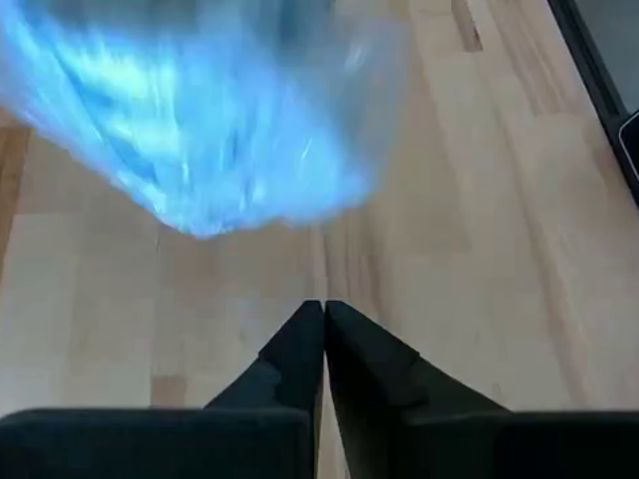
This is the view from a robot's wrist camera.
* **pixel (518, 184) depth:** 285 mm
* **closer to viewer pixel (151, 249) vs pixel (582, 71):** pixel (151, 249)
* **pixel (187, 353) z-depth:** 228 mm
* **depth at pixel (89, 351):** 224 mm
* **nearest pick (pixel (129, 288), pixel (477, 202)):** pixel (129, 288)
